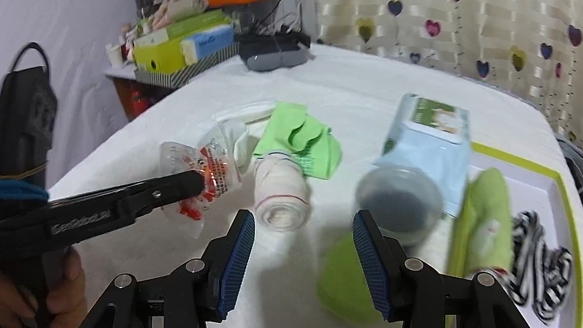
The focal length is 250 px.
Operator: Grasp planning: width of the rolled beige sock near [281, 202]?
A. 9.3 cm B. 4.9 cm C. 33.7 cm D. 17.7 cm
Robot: B
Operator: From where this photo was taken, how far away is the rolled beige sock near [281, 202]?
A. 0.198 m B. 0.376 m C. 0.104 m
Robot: A
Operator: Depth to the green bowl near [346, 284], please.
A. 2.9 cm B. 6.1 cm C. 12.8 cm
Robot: C
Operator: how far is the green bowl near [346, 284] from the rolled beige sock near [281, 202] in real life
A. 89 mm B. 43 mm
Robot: A
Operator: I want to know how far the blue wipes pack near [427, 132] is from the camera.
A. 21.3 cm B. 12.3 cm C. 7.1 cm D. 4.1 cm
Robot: A
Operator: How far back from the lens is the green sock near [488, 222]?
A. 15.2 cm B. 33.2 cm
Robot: A
